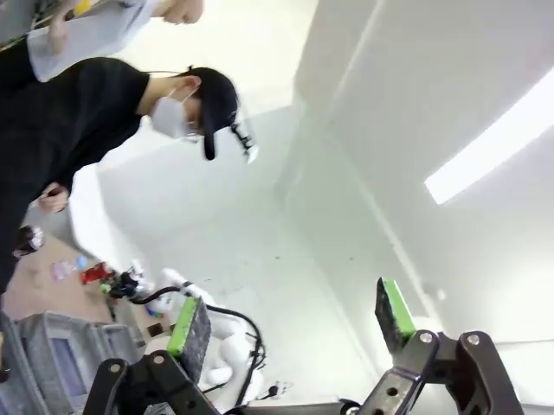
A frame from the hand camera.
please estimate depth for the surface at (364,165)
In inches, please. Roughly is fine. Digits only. 96
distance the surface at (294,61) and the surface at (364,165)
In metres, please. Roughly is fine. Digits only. 1.08
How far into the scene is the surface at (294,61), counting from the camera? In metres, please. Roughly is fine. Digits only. 2.51
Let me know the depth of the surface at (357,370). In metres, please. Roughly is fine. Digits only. 3.87
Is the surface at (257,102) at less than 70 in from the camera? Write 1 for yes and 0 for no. 0
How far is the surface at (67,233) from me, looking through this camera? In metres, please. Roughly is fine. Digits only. 1.19
